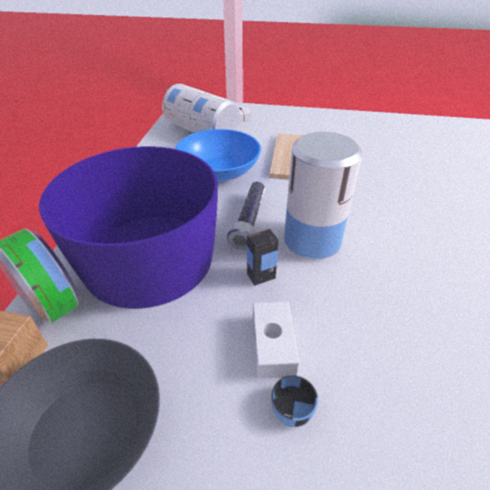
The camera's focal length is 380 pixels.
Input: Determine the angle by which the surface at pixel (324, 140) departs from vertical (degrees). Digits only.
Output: 90
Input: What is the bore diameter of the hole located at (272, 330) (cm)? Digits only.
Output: 1.6
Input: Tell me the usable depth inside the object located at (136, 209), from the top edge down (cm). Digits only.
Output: 9.0
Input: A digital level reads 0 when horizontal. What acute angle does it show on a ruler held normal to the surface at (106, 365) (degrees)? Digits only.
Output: 35
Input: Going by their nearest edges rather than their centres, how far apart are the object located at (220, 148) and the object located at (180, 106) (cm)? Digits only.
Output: 0.5
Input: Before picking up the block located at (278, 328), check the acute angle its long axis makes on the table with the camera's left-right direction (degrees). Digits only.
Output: 87
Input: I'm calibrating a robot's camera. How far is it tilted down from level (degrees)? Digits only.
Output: 42
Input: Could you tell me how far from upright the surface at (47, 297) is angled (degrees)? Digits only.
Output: 13
